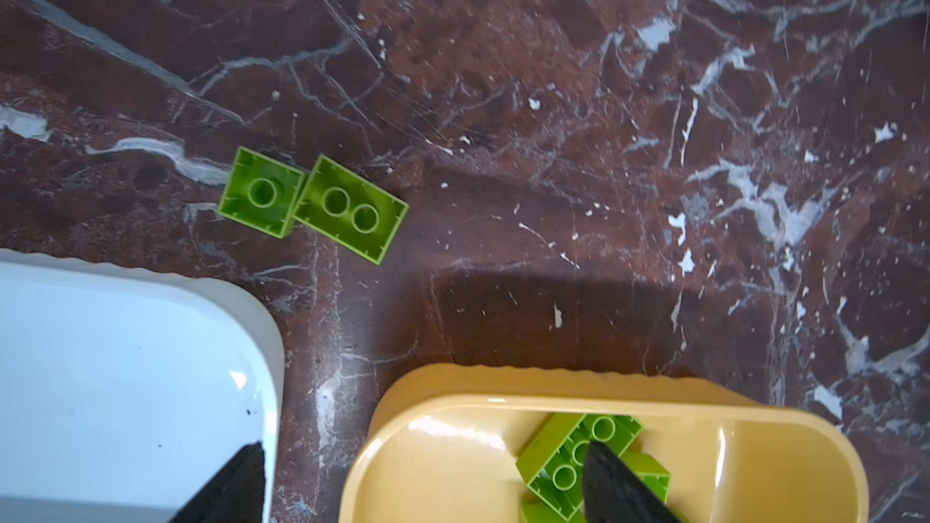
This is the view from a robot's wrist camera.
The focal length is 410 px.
Operator: If the image centre were the origin and the x-axis pointed left, would the yellow tub at [766, 471]'s x value be negative or positive?
Robot: negative
Operator: Which way should the lime green lego at [263, 187] slide to get farther from the centre of the photo, left or right?
Robot: left
